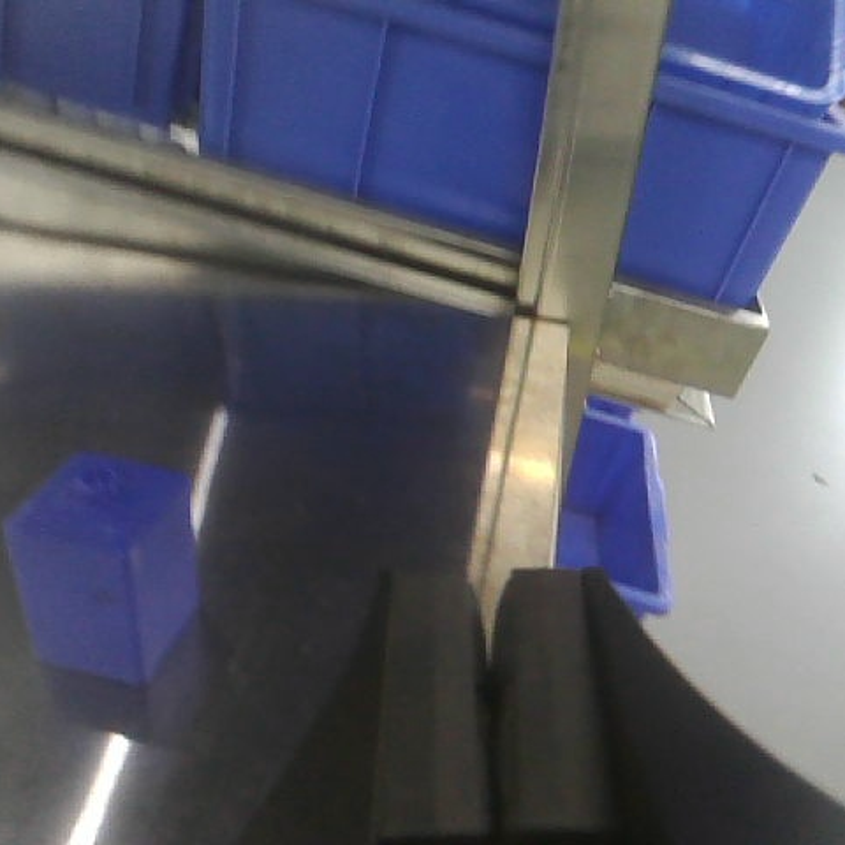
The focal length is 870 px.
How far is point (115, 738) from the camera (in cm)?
31.2
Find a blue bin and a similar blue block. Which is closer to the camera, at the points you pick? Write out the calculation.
Blue bin: pixel (615, 518), depth ≈ 132.2 cm
Similar blue block: pixel (101, 541), depth ≈ 29.7 cm
Comparison: 29.7 < 132.2
Closer: similar blue block
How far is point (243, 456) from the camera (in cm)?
46.1
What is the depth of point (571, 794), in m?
0.081
